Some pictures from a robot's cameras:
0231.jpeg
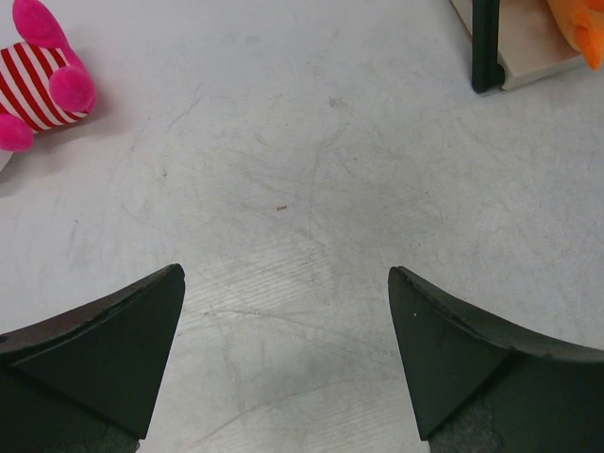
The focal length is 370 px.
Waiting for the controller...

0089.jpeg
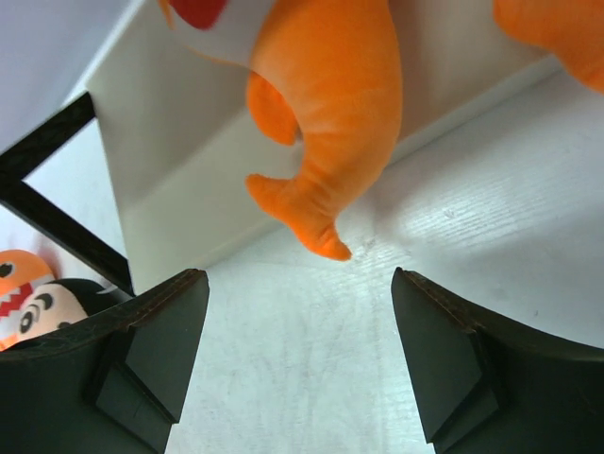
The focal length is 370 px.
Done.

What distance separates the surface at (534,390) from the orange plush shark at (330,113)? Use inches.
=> 5.4 inches
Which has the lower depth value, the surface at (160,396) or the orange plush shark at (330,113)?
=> the surface at (160,396)
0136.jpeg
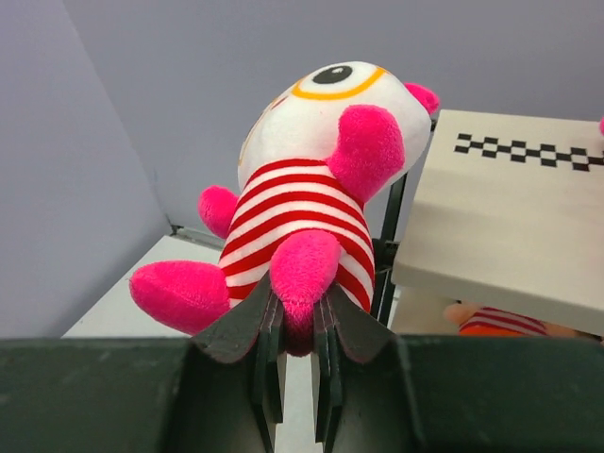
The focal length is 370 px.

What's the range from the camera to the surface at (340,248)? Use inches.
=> 5.3 inches
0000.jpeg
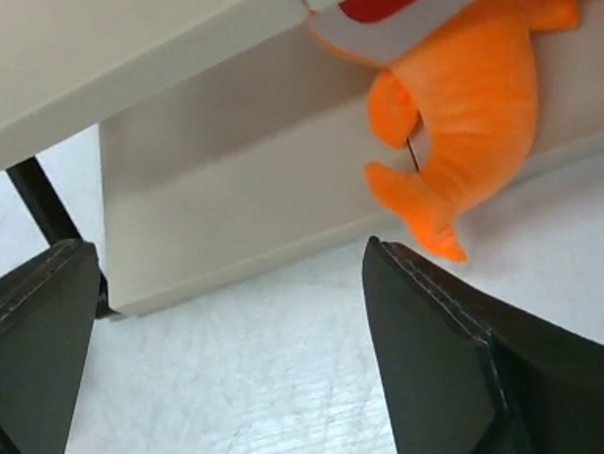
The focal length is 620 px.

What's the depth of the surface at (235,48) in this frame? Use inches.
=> 8.1 inches
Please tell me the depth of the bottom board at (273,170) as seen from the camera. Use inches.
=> 16.1 inches
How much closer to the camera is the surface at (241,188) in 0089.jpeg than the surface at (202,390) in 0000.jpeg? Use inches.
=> 5.7 inches
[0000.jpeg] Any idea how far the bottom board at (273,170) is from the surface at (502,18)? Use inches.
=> 6.5 inches
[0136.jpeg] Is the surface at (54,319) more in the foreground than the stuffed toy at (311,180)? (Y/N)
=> N
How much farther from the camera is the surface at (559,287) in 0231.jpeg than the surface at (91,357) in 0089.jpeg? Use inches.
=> 11.2 inches
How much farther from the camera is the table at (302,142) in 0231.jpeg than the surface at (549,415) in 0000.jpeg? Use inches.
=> 12.3 inches
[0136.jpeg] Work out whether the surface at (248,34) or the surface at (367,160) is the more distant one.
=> the surface at (248,34)
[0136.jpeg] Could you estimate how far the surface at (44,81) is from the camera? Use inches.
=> 26.2 inches
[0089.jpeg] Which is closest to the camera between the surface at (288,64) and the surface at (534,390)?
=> the surface at (534,390)
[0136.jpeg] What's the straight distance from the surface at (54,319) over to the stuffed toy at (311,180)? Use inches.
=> 32.9 inches
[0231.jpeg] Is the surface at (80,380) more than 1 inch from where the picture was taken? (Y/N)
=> Y
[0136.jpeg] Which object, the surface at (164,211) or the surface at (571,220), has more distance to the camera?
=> the surface at (164,211)
